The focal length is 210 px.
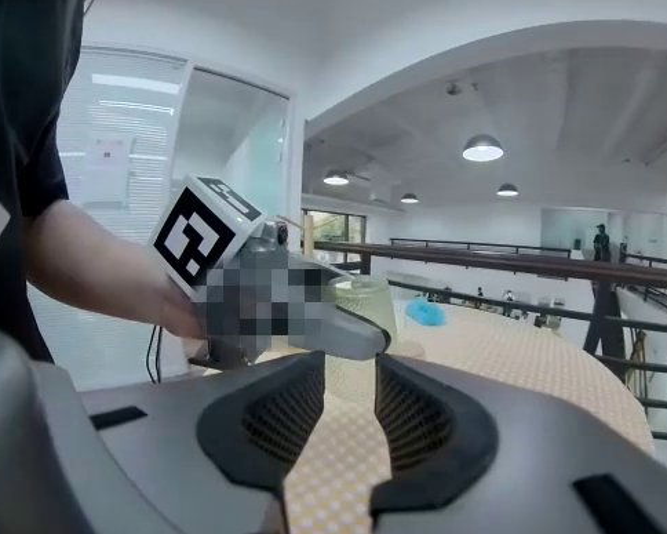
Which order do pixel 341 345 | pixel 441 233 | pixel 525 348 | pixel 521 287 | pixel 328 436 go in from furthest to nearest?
1. pixel 441 233
2. pixel 521 287
3. pixel 525 348
4. pixel 328 436
5. pixel 341 345

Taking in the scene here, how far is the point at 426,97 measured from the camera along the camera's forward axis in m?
2.738

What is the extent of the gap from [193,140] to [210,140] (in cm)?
13.5

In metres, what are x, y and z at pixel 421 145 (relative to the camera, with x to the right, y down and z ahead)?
(2.149, -3.032, 4.437)

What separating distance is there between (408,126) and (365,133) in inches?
38.95

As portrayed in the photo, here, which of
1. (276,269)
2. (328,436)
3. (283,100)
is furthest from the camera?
(283,100)

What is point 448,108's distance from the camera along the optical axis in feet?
9.518

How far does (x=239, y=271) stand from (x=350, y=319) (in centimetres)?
8.5

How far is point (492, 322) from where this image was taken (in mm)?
622

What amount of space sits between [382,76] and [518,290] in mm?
6529

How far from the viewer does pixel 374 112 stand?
3408 mm

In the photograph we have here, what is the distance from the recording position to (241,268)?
0.145 metres

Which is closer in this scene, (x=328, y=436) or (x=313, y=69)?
(x=328, y=436)

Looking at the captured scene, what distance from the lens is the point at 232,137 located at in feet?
4.999

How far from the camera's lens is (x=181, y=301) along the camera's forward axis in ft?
0.502

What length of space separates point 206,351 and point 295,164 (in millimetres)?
1887

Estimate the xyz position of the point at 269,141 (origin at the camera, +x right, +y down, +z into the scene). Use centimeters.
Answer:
(-62.5, -117.4, 175.4)

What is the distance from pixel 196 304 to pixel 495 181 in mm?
7260

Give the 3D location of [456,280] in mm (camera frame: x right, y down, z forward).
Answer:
(4004, 489, 6115)

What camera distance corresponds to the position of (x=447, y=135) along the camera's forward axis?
3.794m

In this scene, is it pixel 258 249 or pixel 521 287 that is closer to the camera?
pixel 258 249

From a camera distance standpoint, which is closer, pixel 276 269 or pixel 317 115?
pixel 276 269

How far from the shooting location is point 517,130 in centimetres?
290.9
